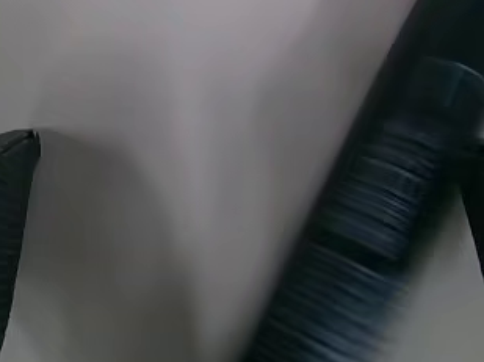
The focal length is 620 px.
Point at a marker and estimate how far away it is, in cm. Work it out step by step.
Location: (436, 138)
Endpoints: (341, 149), (450, 201)
Size in pixels = sqrt((450 - 341)**2 + (201 - 149)**2) = 121 px
Real size ~ 1.7 cm
Distance from the camera = focal length * real size / size in pixels = 620 * 1.7 / 121 = 8.7 cm
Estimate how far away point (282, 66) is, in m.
0.104
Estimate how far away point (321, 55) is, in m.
0.104
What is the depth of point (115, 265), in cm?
9.8
